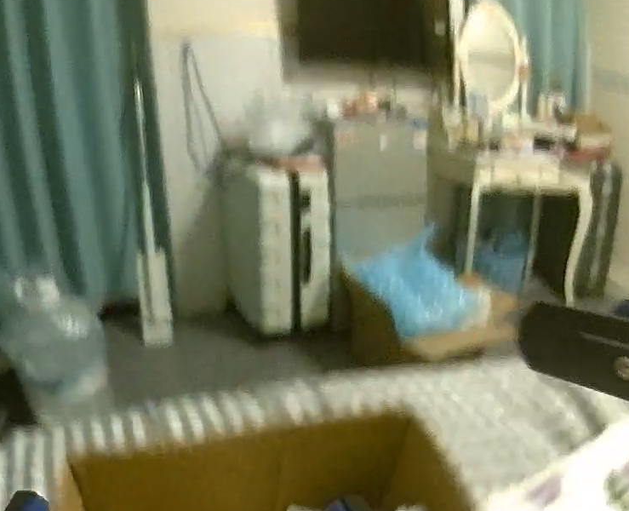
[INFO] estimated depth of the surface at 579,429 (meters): 0.41
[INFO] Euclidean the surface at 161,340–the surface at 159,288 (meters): 0.18
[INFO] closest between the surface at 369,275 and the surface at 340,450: surface at 340,450
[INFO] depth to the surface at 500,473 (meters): 0.36
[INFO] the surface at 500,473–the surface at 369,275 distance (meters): 1.15
